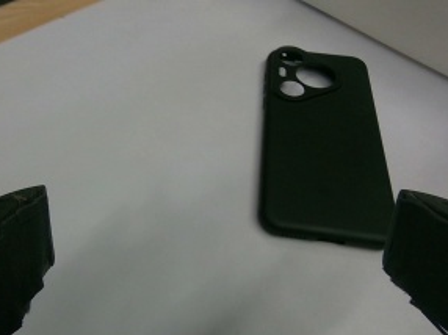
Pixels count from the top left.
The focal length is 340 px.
Measure the width of the black phone case at (326,187) from the image. 7.6 cm
How far away from the viewer does the black phone case at (326,187) sit? 20.0 cm
